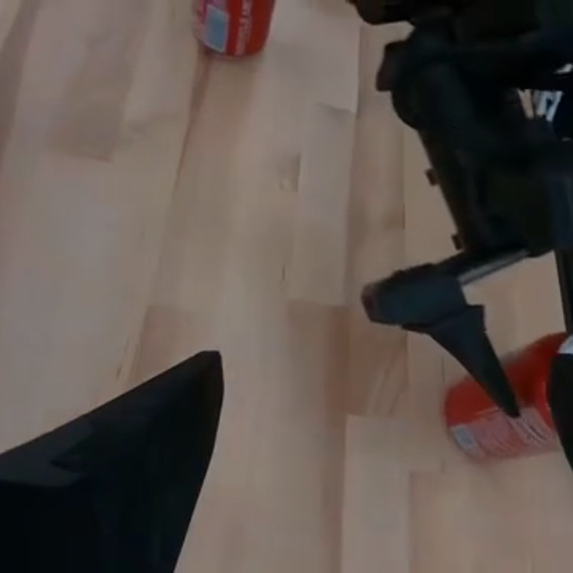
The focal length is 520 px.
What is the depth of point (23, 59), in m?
0.38
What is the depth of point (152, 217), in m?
0.36
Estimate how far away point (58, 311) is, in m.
0.32
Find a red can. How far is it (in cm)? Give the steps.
Pixel: (236, 32)
Edge pixels: (194, 28), (268, 28)
Span in the image = 268 - 194 = 74 px
True span ≈ 5.9 cm
Depth = focal length * true span / span in the image = 520 * 5.9 / 74 = 41.5 cm
